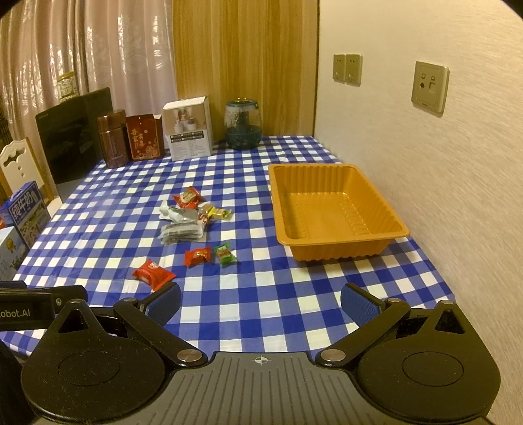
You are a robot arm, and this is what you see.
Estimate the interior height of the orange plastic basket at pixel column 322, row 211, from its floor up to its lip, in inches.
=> 2.5 inches
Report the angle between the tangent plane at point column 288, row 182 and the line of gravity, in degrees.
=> 15 deg
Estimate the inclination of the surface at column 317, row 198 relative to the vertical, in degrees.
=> 88 deg
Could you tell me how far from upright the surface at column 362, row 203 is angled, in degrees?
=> 14 deg
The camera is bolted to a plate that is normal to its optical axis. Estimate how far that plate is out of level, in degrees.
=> 55 deg
